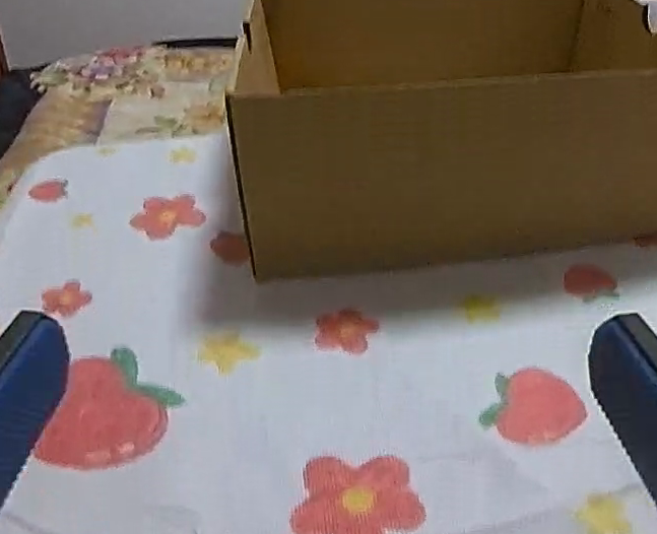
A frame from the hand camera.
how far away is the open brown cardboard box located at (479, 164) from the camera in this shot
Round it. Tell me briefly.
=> Close to 33 cm.
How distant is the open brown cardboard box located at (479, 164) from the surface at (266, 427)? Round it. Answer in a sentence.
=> It comes to 18 cm.
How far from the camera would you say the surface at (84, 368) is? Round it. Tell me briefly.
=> Somewhere near 33 cm.
